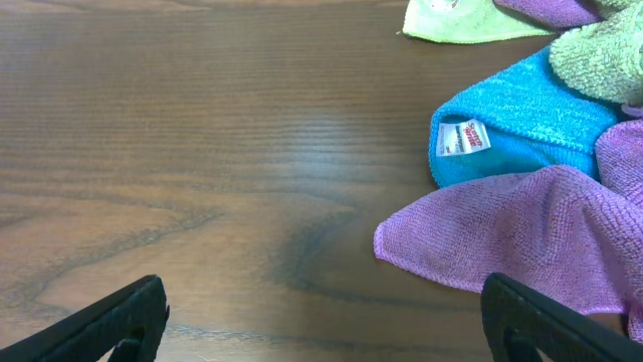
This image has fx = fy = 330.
Which is nearer the gripper: the small white tag at [463, 137], or the purple cloth at [544, 226]?
the purple cloth
Looking down the gripper's axis, how far ahead of the tips is the blue cloth at [546, 122]?
approximately 106mm
In the wrist cam, what up/down offset separates the end effector's pointing axis from the tagged lime-green cloth at [463, 21]?
78mm up
